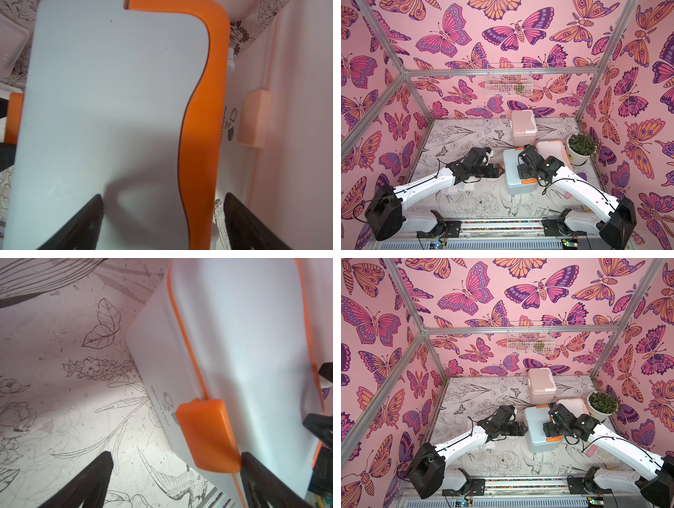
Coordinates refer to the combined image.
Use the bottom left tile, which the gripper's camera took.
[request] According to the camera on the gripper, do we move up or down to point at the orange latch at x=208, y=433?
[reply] Shift up, then it points at the orange latch at x=208, y=433.
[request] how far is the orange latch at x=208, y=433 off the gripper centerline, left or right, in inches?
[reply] For the orange latch at x=208, y=433: 0.8 inches right.
